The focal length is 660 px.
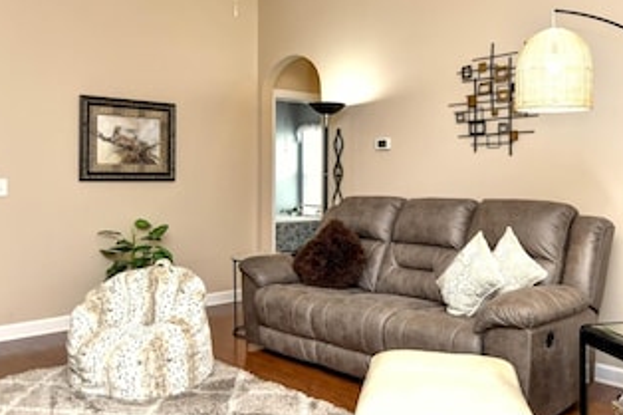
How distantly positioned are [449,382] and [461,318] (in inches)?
45.4

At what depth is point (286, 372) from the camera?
4.01 meters

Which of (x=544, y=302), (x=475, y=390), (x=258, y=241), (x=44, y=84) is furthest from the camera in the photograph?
(x=258, y=241)

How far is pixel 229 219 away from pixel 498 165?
2656 millimetres

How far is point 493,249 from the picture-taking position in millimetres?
3859

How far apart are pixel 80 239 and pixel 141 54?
5.15ft

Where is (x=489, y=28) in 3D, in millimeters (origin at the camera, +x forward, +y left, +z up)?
(4406, -1225, 1232)

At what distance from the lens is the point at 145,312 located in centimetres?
377

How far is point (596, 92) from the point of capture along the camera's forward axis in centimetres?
392

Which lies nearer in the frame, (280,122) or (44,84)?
(44,84)

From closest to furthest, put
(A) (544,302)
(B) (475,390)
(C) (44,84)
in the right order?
(B) (475,390) < (A) (544,302) < (C) (44,84)

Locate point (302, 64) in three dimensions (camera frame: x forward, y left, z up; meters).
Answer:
(6.85, 0.09, 1.52)

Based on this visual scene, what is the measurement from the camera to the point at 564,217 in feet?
12.3

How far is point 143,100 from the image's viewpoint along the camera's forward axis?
5.41 metres

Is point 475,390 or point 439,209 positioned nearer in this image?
point 475,390

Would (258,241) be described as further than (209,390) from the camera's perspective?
Yes

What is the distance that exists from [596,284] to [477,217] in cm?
81

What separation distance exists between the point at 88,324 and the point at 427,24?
10.1ft

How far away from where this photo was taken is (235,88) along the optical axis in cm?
604

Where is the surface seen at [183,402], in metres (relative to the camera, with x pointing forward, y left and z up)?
(3.47, 0.65, -0.99)

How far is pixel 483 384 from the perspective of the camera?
2.32m

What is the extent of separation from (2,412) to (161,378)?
77 centimetres

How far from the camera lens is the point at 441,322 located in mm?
3415
